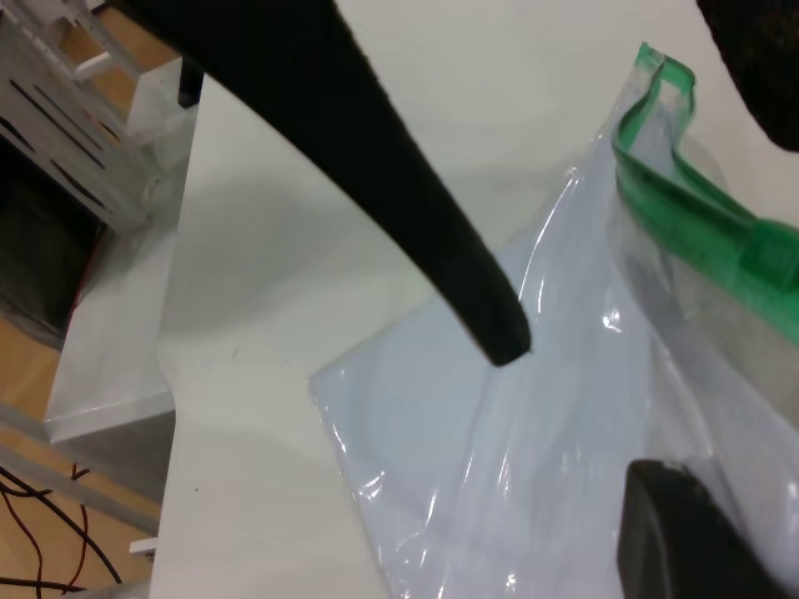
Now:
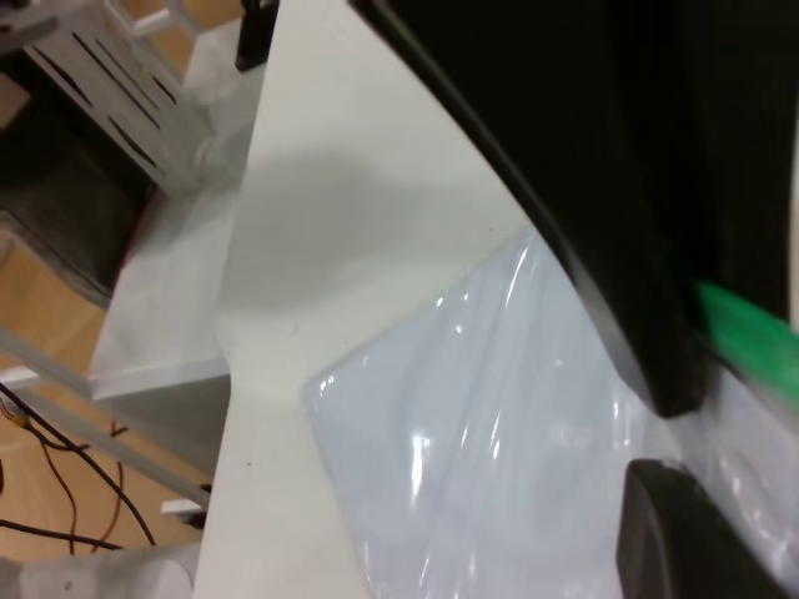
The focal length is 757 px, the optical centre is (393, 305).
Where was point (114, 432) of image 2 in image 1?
[75, 475]
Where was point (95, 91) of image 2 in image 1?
[37, 135]
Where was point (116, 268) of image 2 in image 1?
[68, 310]
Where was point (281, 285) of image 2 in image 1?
[220, 313]
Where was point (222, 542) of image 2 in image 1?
[172, 566]
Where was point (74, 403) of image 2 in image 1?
[32, 448]
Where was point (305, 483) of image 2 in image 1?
[249, 502]
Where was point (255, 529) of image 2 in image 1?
[203, 551]
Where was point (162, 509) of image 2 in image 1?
[131, 550]
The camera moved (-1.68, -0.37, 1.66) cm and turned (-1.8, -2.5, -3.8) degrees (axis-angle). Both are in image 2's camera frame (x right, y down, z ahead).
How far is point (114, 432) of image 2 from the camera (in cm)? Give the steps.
In image 1: (75, 475)
Lens distortion: small
With the camera's turn undone = (75, 475) rotated by (1.8, 2.5, 3.8) degrees = (105, 428)
Parallax in x = 105 - 114 = -9 px, too small to triangulate
Estimated depth ≈ 109.0 cm
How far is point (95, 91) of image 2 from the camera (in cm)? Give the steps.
In image 1: (37, 135)
Lens distortion: small
With the camera's turn undone = (37, 135) rotated by (1.8, 2.5, 3.8) degrees = (86, 91)
Parallax in x = 86 - 95 = -9 px, too small to triangulate
Estimated depth ≈ 94.8 cm
